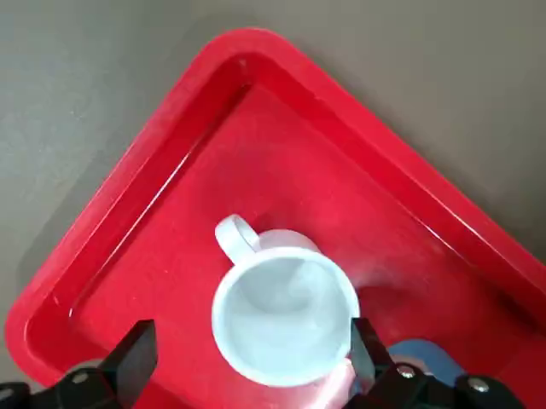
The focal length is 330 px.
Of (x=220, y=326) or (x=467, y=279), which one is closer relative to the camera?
(x=220, y=326)

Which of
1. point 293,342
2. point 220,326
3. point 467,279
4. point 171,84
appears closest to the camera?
point 220,326

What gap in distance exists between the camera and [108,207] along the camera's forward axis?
0.641ft

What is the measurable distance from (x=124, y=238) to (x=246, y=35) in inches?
6.01

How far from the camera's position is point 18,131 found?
215 millimetres

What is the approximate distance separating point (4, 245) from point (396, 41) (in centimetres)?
29.9

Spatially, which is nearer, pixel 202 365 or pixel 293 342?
pixel 293 342

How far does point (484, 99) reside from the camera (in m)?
0.222

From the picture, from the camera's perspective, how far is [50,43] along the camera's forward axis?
20.8 cm

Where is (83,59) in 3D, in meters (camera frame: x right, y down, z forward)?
(-0.122, -0.094, 0.210)

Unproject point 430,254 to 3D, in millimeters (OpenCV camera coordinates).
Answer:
(113, 35, 237)

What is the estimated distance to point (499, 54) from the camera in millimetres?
218

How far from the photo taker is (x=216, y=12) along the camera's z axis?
8.18 inches

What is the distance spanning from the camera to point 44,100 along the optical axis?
0.213 meters

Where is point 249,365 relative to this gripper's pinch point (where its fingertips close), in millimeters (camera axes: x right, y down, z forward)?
(-4, 30, 17)

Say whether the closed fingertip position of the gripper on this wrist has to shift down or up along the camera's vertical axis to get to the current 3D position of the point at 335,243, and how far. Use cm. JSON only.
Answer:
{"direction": "up", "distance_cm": 2.8}

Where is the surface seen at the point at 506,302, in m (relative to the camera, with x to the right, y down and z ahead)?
(0.173, 0.072, 0.244)

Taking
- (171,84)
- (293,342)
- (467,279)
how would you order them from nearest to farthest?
(293,342) → (171,84) → (467,279)

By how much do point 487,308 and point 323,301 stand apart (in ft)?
0.453

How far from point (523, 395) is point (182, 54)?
33.5cm

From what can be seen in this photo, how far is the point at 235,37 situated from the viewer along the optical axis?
0.599 ft

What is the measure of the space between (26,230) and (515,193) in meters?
0.343

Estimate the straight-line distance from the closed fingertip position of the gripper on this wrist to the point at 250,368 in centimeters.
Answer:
3.5

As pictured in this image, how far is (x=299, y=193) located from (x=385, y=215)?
6.3 centimetres

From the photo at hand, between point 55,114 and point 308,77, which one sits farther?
point 55,114

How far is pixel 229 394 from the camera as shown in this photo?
24.9 centimetres

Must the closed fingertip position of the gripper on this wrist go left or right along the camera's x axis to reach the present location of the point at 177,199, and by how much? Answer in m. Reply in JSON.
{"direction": "left", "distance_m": 0.058}
